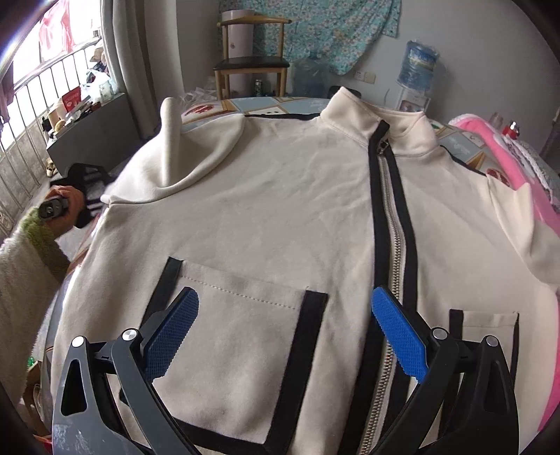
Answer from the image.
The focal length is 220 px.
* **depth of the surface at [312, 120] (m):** 0.282
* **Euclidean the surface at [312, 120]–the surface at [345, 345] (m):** 0.284
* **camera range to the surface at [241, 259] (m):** 0.152
